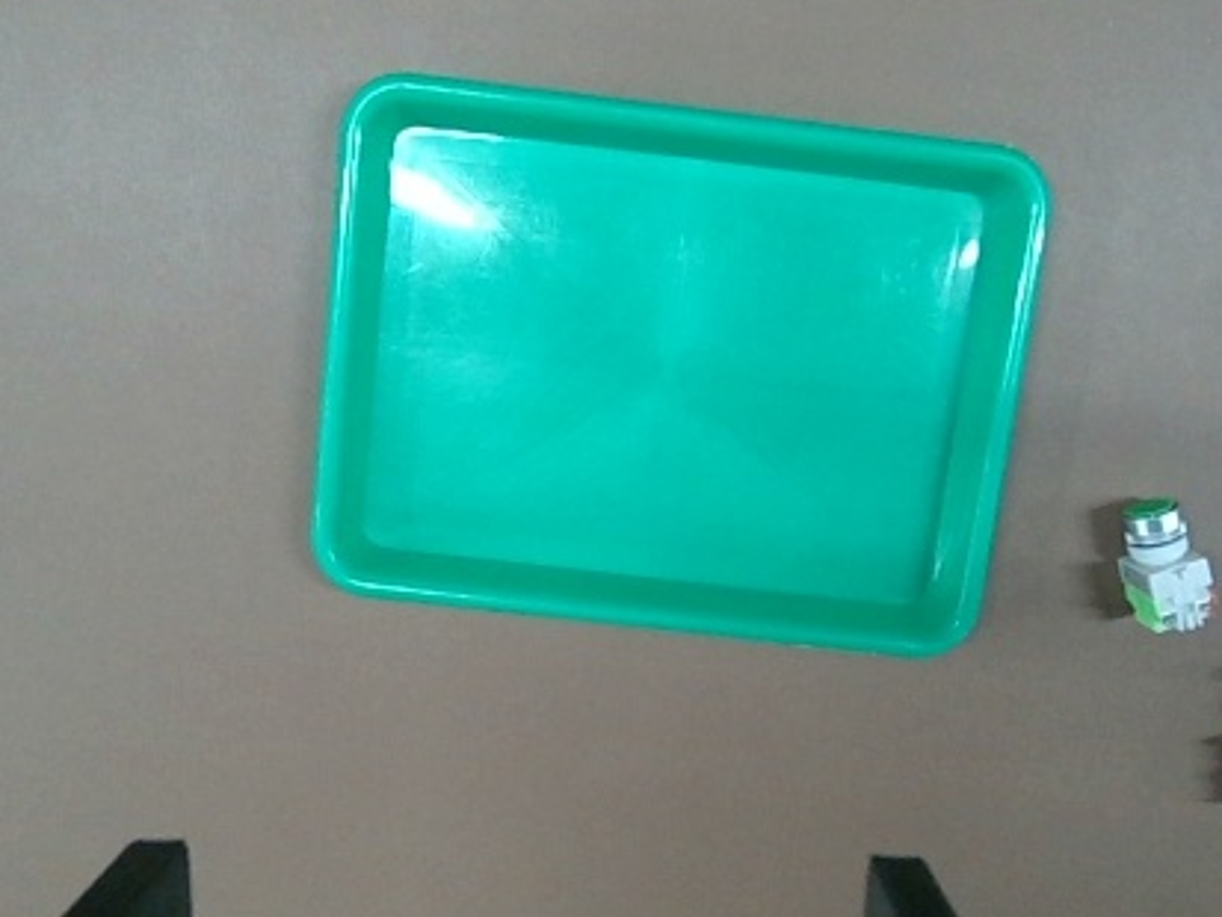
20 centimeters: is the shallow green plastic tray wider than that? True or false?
true

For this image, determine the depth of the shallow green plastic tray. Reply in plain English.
Measured from the camera, the shallow green plastic tray is 58.0 centimeters away.

